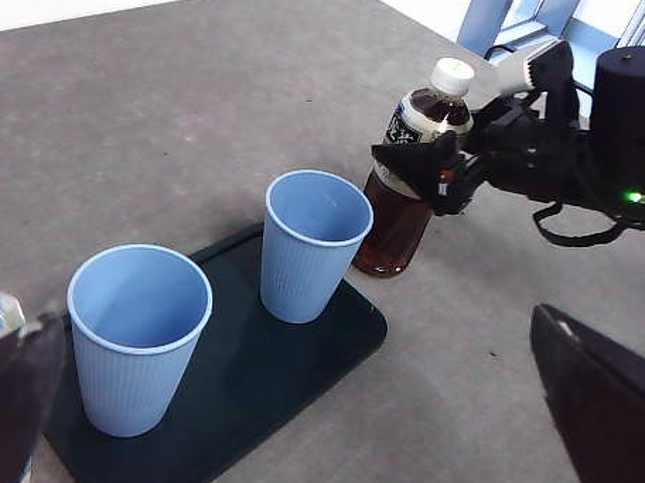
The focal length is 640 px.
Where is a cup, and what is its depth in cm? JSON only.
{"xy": [139, 300], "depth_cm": 42.7}
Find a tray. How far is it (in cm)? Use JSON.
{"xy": [258, 369], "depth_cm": 49.2}
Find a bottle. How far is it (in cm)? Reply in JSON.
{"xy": [427, 112], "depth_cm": 50.0}
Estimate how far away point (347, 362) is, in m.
0.517
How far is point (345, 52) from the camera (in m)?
0.966
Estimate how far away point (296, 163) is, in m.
0.721
